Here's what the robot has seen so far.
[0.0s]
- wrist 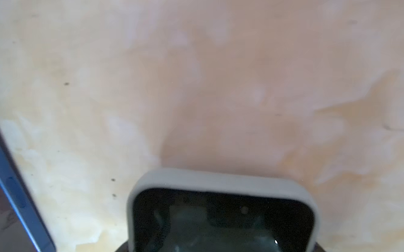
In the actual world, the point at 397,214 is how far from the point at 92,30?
142 millimeters
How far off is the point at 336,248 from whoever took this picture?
87 millimeters
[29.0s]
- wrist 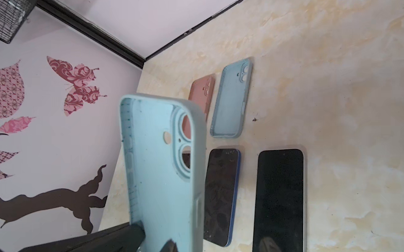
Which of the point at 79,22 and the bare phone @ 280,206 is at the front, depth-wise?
the bare phone @ 280,206
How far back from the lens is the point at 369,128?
223 millimeters
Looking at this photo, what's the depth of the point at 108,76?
794 millimeters
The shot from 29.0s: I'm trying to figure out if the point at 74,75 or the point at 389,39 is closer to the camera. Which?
the point at 389,39
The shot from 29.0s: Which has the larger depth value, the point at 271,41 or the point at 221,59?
the point at 221,59
